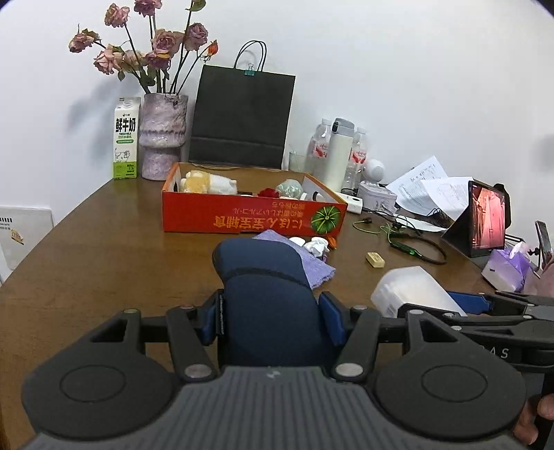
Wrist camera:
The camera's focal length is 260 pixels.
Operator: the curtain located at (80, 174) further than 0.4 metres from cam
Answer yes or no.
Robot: I can't tell, because I don't see any curtain.
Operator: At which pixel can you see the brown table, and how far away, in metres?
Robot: (97, 263), 0.296 metres
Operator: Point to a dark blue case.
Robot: (267, 287)
